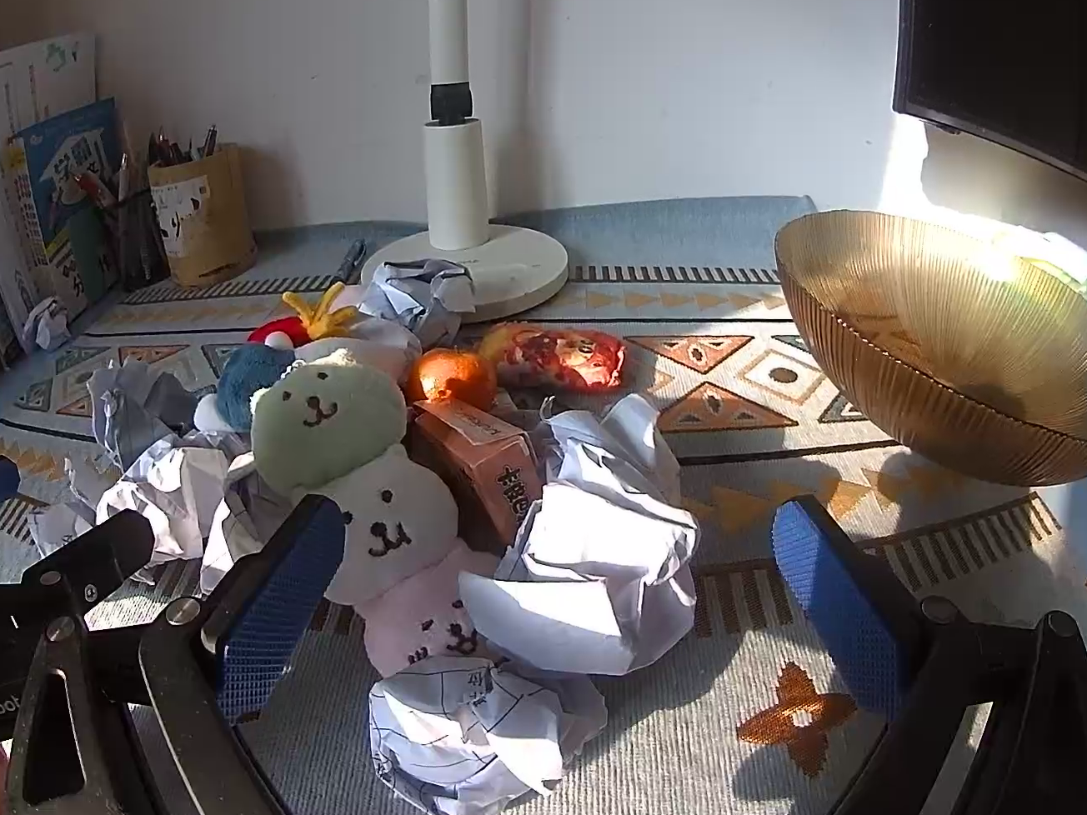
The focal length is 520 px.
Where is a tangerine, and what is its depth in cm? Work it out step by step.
Position in the image: (454, 378)
Edges: (410, 371), (497, 384)
Apparent size = sqrt((497 - 410)**2 + (384 - 371)**2) = 88 px
Physical size ~ 3.7 cm
Distance = focal length * physical size / apparent size = 520 * 3.7 / 88 = 21.9 cm
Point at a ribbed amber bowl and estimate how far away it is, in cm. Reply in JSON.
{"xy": [959, 345], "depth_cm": 29.4}
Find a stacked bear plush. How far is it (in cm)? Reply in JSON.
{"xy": [350, 470], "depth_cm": 14.2}
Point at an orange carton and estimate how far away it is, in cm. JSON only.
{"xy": [479, 462], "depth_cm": 15.6}
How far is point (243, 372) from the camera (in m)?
0.171
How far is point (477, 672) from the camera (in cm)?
9.5
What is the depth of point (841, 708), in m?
0.120
